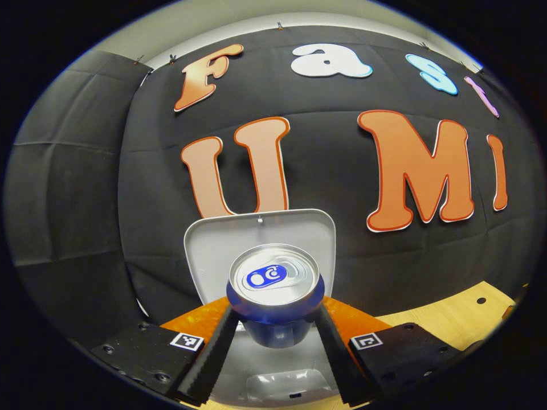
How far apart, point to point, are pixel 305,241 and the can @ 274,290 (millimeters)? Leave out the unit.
158
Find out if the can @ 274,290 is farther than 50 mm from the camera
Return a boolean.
true
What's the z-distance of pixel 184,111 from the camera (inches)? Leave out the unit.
19.7
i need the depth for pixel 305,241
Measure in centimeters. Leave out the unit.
24.9
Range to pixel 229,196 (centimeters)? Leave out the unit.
46.3
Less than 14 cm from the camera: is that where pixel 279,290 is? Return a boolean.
true
